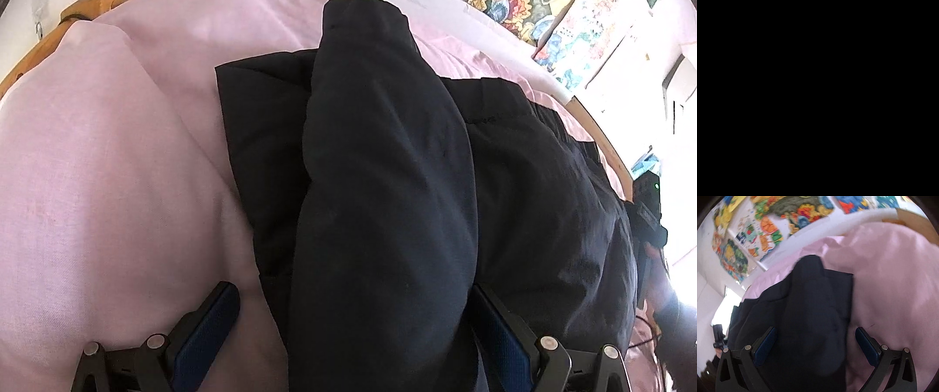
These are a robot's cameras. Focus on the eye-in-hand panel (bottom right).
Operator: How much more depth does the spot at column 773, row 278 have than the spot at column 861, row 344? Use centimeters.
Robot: about 24.9 cm
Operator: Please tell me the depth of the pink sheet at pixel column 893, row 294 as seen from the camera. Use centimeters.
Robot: about 6.7 cm
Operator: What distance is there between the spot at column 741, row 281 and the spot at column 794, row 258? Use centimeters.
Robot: about 77.8 cm
